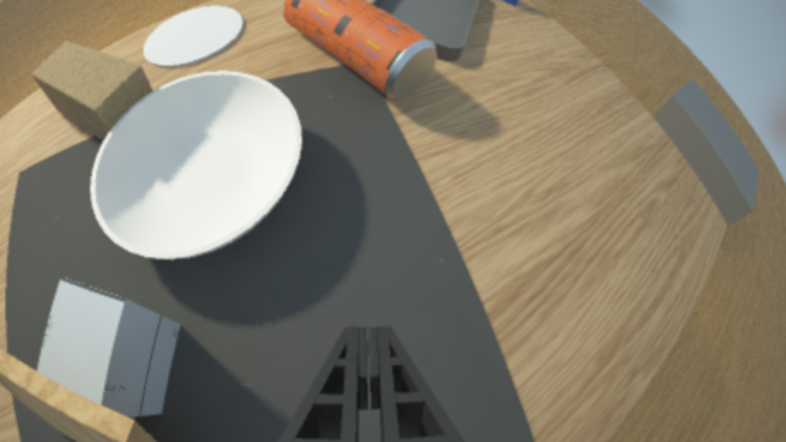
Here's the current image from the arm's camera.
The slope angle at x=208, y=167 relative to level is 0°.
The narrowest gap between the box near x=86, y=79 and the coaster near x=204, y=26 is 0.041 meters.
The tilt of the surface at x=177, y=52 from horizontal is 0°.
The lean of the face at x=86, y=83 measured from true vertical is 90°.
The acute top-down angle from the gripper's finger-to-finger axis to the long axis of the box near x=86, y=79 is 29°.
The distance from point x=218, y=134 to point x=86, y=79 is 0.114 meters.
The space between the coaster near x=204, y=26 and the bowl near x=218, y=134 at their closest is 0.069 meters.
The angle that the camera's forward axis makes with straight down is 28°.
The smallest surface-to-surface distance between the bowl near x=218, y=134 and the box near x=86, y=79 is 0.005 meters.
